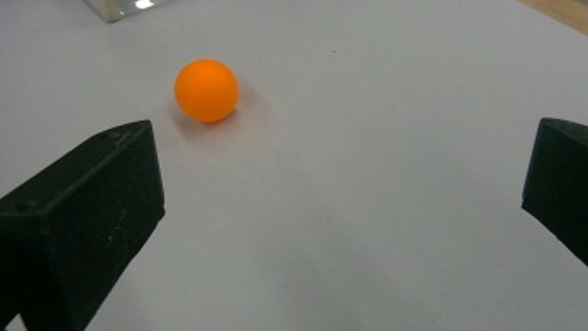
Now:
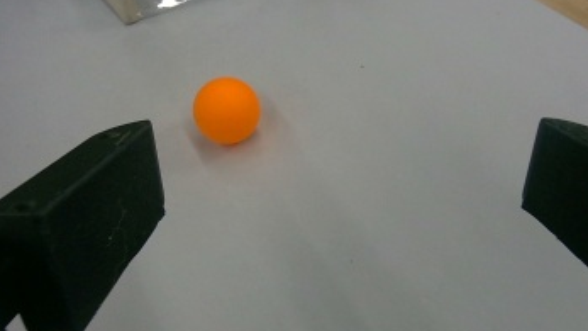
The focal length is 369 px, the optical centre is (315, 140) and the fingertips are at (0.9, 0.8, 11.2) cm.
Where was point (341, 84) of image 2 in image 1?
[315, 68]
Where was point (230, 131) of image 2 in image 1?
[210, 110]
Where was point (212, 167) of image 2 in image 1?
[195, 144]
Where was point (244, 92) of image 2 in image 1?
[223, 73]
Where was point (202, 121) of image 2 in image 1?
[184, 101]
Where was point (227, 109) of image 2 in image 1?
[207, 89]
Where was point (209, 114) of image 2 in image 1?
[190, 94]
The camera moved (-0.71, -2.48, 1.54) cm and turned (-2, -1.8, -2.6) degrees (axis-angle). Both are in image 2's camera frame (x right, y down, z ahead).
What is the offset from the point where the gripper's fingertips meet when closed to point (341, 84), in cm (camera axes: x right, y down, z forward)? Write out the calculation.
Same point in image 1: (315, 68)
Lens distortion: small
Without the rotation = (315, 68) rotated by (2, 1.8, 2.6) degrees = (330, 55)
Shift in y = 55 - 84 = -29 px
Pixels from centre = 55 - 140 = -85 px
Depth = (focal length * move down - pixels from centre * move ahead) / shift = (369 * (-2.48) - (-85) * 1.54) / (-29) = (-915.12 - (-130.9)) / (-29) = -784.22 / (-29) = 27.0 cm
Right of the camera = (x - centre x) * depth / focal length = (341 - 315) * 27.0 / 369 = 1.9 cm
Down from the camera = (y - centre y) * depth / focal length = (84 - 140) * 27.0 / 369 = -4.1 cm
Offset = (right, down, depth) - fingertips = (1.9, -4.1, 27.0) - (0.9, 0.8, 11.2) = (1.0, -4.9, 15.8) cm
Between the fingers? no
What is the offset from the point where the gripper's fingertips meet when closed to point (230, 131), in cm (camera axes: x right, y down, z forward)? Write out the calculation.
Same point in image 1: (210, 110)
Lens distortion: small
Without the rotation = (210, 110) rotated by (2, 1.8, 2.6) degrees = (224, 93)
Shift in y = 93 - 131 = -38 px
Pixels from centre = 93 - 140 = -47 px
Depth = (focal length * move down - pixels from centre * move ahead) / shift = (369 * (-2.48) - (-47) * 1.54) / (-38) = (-915.12 - (-72.38)) / (-38) = -842.74 / (-38) = 22.2 cm
Right of the camera = (x - centre x) * depth / focal length = (230 - 315) * 22.2 / 369 = -5.1 cm
Down from the camera = (y - centre y) * depth / focal length = (131 - 140) * 22.2 / 369 = -0.5 cm
Offset = (right, down, depth) - fingertips = (-5.1, -0.5, 22.2) - (0.9, 0.8, 11.2) = (-6.0, -1.3, 11.0) cm
Between the fingers? no
